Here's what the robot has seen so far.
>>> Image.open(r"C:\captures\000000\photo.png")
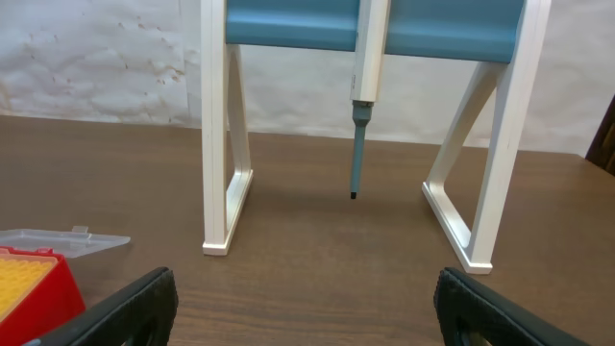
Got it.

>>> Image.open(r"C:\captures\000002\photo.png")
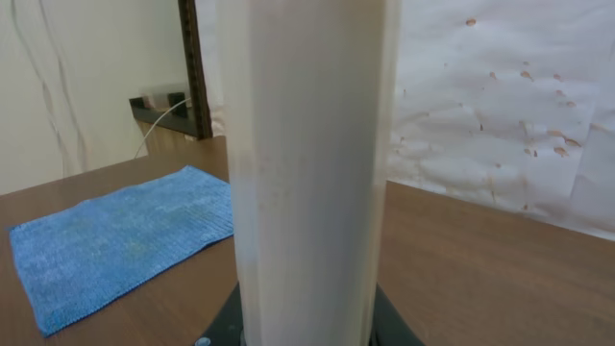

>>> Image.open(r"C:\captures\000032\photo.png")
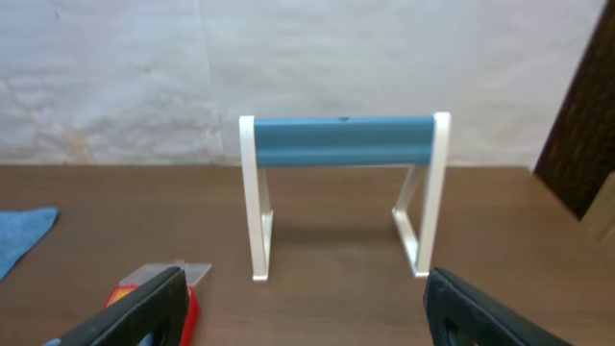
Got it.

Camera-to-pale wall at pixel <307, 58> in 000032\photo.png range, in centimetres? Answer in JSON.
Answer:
{"estimate_cm": 67.5}
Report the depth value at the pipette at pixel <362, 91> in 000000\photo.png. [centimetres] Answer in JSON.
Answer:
{"estimate_cm": 27.9}
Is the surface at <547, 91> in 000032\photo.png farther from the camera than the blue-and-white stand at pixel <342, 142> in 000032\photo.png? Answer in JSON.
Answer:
{"estimate": true}
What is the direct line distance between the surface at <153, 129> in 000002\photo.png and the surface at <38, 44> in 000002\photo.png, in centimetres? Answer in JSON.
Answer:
{"estimate_cm": 53.1}
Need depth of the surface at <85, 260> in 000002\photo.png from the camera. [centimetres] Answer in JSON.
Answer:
{"estimate_cm": 39.7}
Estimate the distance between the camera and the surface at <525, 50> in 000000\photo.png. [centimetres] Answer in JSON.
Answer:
{"estimate_cm": 26.5}
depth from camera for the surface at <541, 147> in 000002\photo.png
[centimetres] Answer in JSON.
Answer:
{"estimate_cm": 38.5}
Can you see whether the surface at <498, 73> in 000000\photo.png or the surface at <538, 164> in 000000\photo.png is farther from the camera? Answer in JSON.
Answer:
{"estimate": "surface at <538, 164> in 000000\\photo.png"}
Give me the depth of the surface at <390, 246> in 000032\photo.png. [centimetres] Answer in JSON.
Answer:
{"estimate_cm": 60.9}
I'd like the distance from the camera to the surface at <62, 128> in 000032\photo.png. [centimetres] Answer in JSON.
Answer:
{"estimate_cm": 77.9}
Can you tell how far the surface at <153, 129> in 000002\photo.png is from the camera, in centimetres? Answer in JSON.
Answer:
{"estimate_cm": 139.2}
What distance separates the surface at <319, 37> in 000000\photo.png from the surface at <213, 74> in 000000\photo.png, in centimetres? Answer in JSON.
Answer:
{"estimate_cm": 9.8}
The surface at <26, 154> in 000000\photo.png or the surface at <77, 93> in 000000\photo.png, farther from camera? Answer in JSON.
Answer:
{"estimate": "surface at <77, 93> in 000000\\photo.png"}
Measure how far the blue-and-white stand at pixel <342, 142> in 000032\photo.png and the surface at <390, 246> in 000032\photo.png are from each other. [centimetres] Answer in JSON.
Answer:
{"estimate_cm": 26.5}
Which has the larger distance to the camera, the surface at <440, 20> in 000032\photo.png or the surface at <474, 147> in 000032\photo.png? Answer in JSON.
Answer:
{"estimate": "surface at <474, 147> in 000032\\photo.png"}
